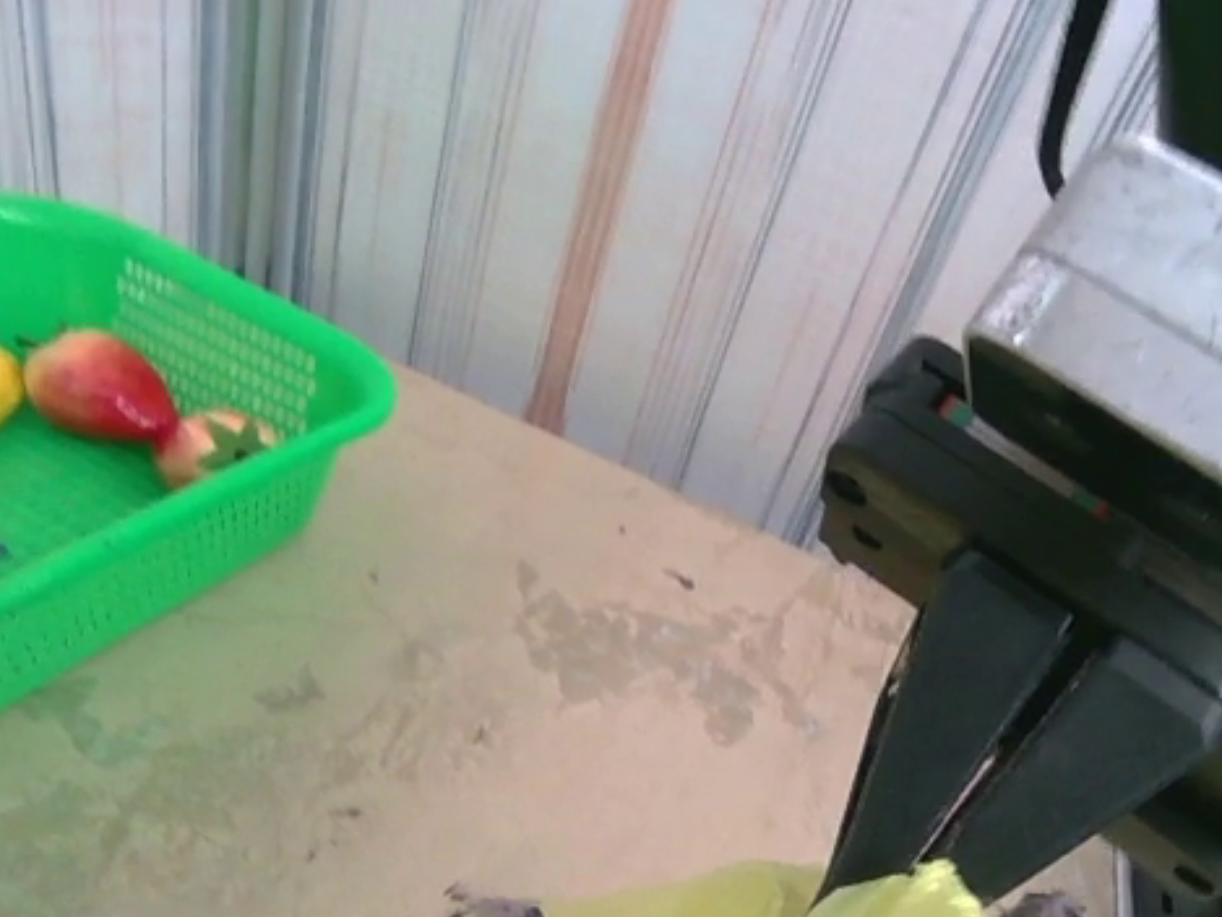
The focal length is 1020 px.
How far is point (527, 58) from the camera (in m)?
0.674
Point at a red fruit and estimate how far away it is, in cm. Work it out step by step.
Position in the image: (92, 384)
Endpoints: (97, 435), (104, 332)
Size in pixels = √((104 − 97)² + (435 − 332)²) = 103 px
Physical size ≈ 5.7 cm
Distance = focal length × physical size / size in pixels = 1020 × 5.7 / 103 = 56.4 cm
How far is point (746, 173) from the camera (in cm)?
67.8
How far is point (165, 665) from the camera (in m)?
0.469
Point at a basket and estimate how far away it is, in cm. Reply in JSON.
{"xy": [24, 485], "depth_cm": 51.7}
